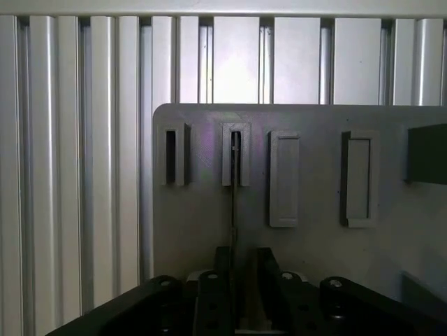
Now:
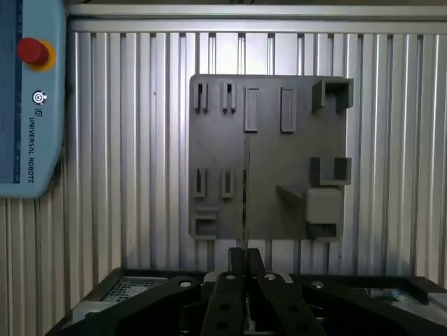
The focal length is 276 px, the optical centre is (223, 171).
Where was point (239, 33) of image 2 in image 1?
[261, 17]
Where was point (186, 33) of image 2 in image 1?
[153, 17]
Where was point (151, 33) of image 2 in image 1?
[80, 17]
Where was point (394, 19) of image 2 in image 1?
out of view
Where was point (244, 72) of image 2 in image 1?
[271, 96]
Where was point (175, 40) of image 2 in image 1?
[131, 30]
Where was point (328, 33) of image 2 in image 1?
[444, 20]
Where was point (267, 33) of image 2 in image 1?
[320, 18]
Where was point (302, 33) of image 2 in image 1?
[391, 20]
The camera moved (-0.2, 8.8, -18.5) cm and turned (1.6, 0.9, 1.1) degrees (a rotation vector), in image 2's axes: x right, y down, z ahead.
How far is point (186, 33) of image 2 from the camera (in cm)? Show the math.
Match in image 1: (153, 17)
Lens distortion: small
With the camera's turn undone = (153, 17) rotated by (-1.6, -0.9, -1.1) degrees = (147, 28)
Parallax in x = 147 - 186 = -39 px
Pixels from centre = 147 - 223 = -76 px
Depth = (focal length × move right - pixels from centre × move ahead) / parallax = (276 × (-0.2) - (-76) × (-18.5)) / (-39) = (-55.2 - 1406) / (-39) = -1461.2 / (-39) = 37.5 cm
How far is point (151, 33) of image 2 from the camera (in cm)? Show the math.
Match in image 1: (80, 17)
Lens distortion: small
With the camera's turn undone = (80, 17) rotated by (-1.6, -0.9, -1.1) degrees = (74, 29)
Parallax in x = 74 - 151 = -77 px
Pixels from centre = 74 - 223 = -149 px
Depth = (focal length × move right - pixels from centre × move ahead) / parallax = (276 × (-0.2) - (-149) × (-18.5)) / (-77) = (-55.2 - 2756.5) / (-77) = -2811.7 / (-77) = 36.5 cm
